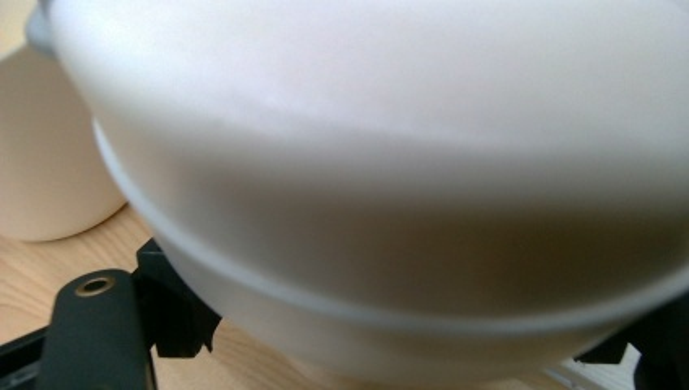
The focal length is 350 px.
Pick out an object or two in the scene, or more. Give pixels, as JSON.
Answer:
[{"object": "bowl", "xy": [390, 163]}]

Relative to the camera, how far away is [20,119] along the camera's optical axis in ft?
0.444

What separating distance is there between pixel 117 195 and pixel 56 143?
0.138ft

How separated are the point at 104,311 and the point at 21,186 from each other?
0.455ft

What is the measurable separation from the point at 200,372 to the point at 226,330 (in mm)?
19

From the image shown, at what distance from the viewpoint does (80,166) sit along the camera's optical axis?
165 millimetres

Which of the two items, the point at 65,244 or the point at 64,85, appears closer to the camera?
the point at 64,85

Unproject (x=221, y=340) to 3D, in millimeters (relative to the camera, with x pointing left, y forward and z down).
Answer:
(52, 152, 63)

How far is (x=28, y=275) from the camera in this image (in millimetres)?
175

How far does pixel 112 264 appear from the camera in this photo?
0.575 ft

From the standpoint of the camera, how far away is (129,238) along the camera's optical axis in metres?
0.184

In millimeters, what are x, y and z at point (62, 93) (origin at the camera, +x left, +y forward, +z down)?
(115, 143, -42)

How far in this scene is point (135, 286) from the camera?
7.0 centimetres

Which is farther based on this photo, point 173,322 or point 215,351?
point 215,351

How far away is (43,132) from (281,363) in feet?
0.452

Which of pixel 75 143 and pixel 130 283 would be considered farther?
pixel 75 143

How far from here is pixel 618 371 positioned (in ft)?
0.351

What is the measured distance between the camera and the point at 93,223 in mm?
184
